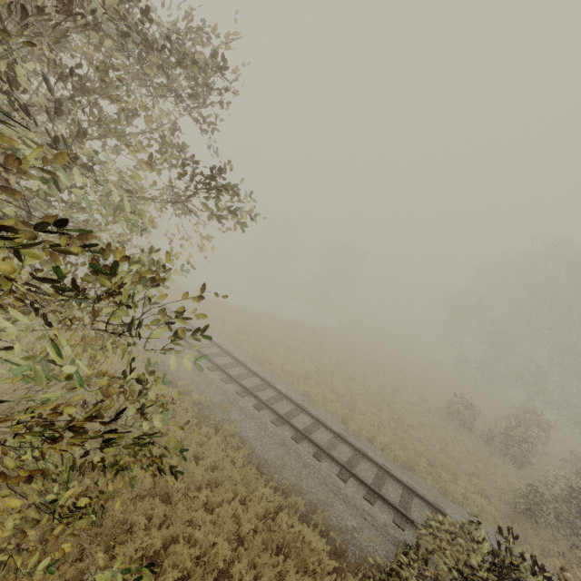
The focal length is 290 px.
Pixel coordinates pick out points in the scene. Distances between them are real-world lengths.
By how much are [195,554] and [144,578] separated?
4.22 metres

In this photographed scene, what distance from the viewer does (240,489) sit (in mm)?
8273

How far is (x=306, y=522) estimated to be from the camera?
322 inches

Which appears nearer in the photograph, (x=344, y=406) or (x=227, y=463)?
(x=227, y=463)

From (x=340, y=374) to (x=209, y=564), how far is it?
15.3m

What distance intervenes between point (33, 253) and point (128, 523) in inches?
289

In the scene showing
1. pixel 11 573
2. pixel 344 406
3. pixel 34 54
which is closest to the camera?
pixel 34 54

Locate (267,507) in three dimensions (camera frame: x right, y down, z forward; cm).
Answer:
(-65, 609, 814)

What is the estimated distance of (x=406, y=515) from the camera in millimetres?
8992

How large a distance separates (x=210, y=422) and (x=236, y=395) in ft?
6.01

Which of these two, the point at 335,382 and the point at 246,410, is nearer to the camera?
the point at 246,410

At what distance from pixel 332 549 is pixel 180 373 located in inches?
321

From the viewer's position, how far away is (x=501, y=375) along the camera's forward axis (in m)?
32.1

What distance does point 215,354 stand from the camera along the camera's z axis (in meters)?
14.8

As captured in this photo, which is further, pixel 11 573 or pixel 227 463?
pixel 227 463

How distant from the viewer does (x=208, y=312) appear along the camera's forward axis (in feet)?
72.2

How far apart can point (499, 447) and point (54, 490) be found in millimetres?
23217

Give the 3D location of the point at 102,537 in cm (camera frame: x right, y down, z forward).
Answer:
(-381, 500, 587)

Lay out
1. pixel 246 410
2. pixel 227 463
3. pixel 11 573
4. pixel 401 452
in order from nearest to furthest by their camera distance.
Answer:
pixel 11 573 < pixel 227 463 < pixel 246 410 < pixel 401 452

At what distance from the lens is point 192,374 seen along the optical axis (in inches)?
495

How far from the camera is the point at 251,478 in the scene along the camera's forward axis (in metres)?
8.68

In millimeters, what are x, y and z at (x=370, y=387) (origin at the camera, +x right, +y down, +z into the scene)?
(5561, 6693, 20109)
